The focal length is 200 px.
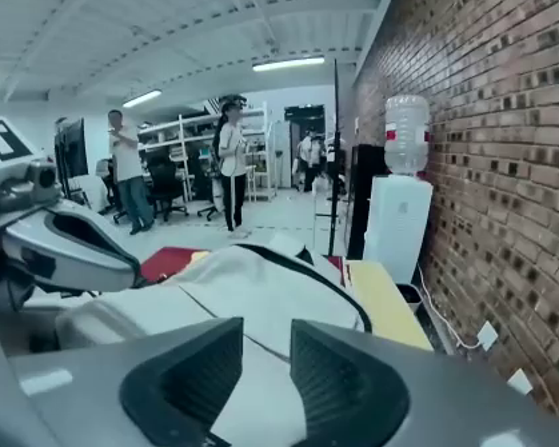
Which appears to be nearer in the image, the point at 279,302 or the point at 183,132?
the point at 279,302

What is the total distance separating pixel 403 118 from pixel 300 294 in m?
1.094

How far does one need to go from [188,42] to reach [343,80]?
291.2cm

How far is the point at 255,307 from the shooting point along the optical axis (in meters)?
0.260

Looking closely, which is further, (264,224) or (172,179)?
(172,179)

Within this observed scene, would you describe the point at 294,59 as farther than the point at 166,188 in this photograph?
No

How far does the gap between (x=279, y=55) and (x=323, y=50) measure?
2.650 feet

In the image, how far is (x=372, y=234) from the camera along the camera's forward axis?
47.10 inches

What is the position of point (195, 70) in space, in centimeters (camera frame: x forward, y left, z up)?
(333.2, 169.6, 316.5)

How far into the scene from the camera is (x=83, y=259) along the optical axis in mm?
100

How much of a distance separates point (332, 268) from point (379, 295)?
0.106 m

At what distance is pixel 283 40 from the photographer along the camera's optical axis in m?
2.582

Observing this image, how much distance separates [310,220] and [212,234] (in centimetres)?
138.8

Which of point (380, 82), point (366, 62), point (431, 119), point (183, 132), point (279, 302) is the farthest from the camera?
point (183, 132)

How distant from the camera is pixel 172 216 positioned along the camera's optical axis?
3.287 metres

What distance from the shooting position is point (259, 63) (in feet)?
8.806

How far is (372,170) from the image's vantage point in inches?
59.43

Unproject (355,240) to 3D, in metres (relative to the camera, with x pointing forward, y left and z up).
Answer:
(1.735, -0.678, -0.154)

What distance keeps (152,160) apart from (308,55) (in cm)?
348.7

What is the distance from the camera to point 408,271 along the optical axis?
108.6 centimetres

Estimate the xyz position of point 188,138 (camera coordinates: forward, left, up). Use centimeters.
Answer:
(392.0, 195.5, 186.1)

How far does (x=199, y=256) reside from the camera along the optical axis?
0.451 meters

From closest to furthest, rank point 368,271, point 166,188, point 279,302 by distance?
point 279,302 < point 368,271 < point 166,188
